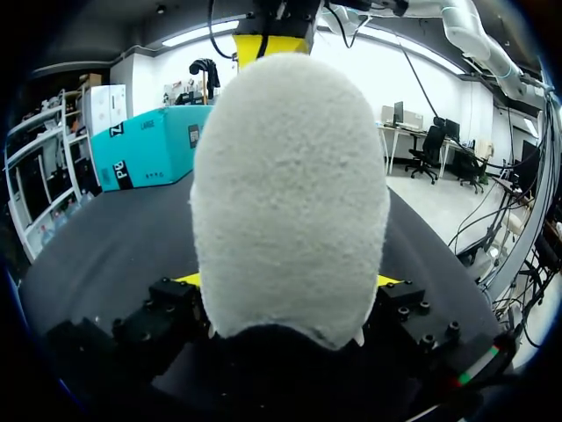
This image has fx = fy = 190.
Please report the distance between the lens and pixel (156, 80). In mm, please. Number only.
2366
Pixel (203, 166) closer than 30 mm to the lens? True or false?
False.
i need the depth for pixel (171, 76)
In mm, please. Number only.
2379
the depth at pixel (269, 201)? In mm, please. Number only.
46
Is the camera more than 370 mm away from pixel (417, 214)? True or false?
False.
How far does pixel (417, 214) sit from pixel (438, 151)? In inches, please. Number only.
121.5
